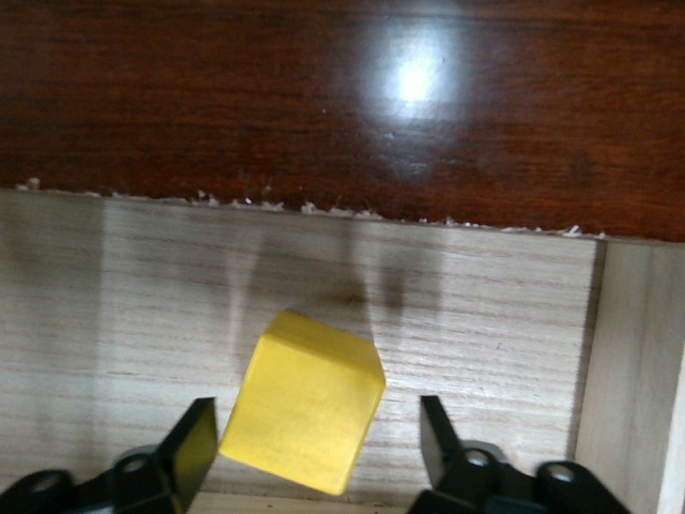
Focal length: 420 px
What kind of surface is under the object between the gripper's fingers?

It is a pale surface with a wood grain.

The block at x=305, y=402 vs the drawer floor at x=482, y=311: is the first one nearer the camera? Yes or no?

yes

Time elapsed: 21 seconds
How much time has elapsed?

21 seconds have elapsed.

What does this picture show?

A yellow block sits between the two black fingers of a gripper, inside what looks like a light wooden drawer with a dark, glossy wooden panel above it.

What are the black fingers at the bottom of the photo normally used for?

They are used for gripping and picking up objects.

